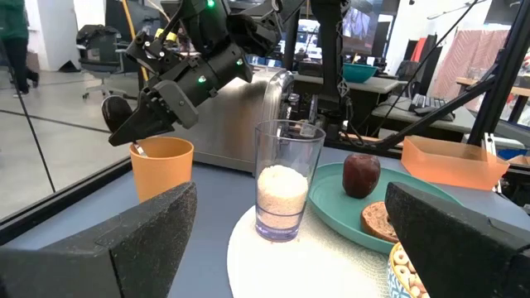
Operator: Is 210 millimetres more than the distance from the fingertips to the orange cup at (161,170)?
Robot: nope
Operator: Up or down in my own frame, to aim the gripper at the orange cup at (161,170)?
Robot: down
